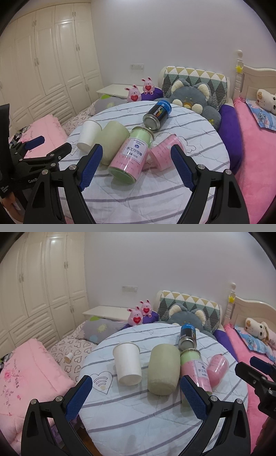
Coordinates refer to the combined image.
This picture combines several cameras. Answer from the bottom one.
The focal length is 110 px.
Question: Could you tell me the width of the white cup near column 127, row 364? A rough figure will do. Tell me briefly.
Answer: The real-world width of the white cup near column 127, row 364 is close to 6 cm.

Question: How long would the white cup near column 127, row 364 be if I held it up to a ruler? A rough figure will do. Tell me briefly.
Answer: Taking its longest dimension, the white cup near column 127, row 364 measures about 10 cm.

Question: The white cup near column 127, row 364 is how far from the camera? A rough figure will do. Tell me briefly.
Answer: The white cup near column 127, row 364 lies at roughly 22 cm from the camera.

